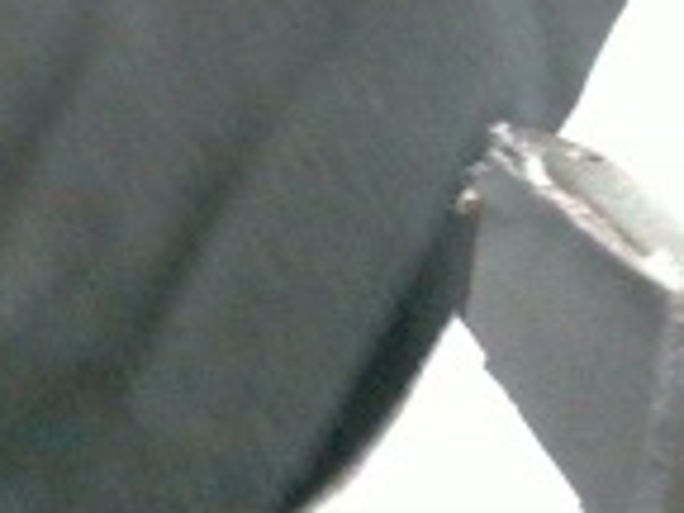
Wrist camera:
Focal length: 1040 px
1. Tell me how far into the scene point (282, 135) sits, measured from the camera.
1) 2.6 in 2) 5.1 in
2
2. Tell me how far into the scene point (282, 467) sits, measured from the camera.
1) 7.2 in 2) 10.8 in 3) 4.7 in 4) 3.1 in
3
3. Tell me how far into the scene point (292, 282) sits, measured from the camera.
1) 11.4 in 2) 17.4 in 3) 4.9 in 4) 7.4 in
3
4. Tell me how far into the scene point (130, 182) sits, measured from the camera.
1) 2.6 in 2) 9.8 in 3) 1.3 in 4) 5.0 in
4
5. Tell me how far into the scene point (520, 106) sits, measured from the camera.
1) 5.3 in 2) 8.5 in
1
